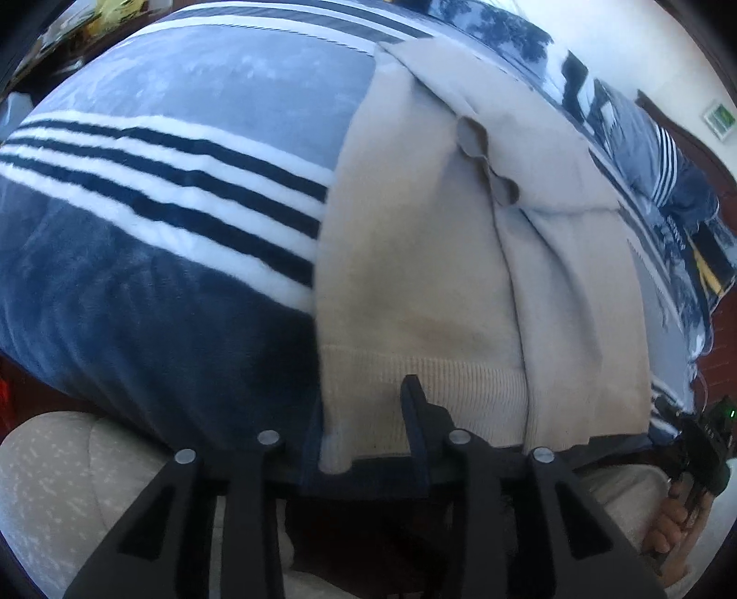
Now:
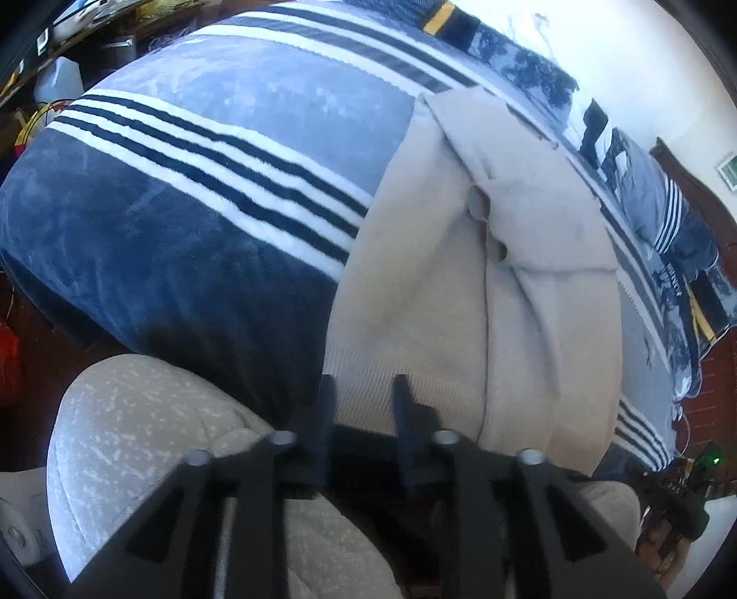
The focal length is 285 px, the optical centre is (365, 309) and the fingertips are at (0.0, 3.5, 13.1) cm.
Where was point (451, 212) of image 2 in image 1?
[441, 154]
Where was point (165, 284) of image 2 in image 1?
[54, 327]
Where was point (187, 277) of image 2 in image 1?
[73, 314]
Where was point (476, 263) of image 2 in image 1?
[481, 211]
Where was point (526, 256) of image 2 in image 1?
[537, 195]
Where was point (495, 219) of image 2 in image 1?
[495, 153]
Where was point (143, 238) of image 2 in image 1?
[36, 274]
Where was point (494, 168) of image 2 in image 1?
[479, 104]
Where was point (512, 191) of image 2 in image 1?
[505, 124]
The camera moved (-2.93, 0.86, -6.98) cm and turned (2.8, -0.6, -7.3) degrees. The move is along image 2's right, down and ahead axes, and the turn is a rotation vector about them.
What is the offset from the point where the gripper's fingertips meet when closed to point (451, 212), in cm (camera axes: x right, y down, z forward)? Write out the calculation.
Match in image 1: (441, 154)
Lens distortion: too large to triangulate
Depth by eye: about 23.1 cm
Right of the camera: about 7.5 cm
Down from the camera: about -8.5 cm
Offset = (right, down, depth) - fingertips = (7.5, -8.5, 23.1) - (0.0, 3.5, 13.1) = (7.5, -12.0, 10.0) cm
Between the fingers? no
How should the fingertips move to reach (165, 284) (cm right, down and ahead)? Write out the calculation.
Match in image 1: (54, 327)
Lens distortion: too large to triangulate
Depth by eye: about 15.2 cm
Right of the camera: about -13.1 cm
Down from the camera: about -1.6 cm
Offset = (right, down, depth) - fingertips = (-13.1, -1.6, 15.2) - (0.0, 3.5, 13.1) = (-13.1, -5.1, 2.1) cm
Between the fingers? no
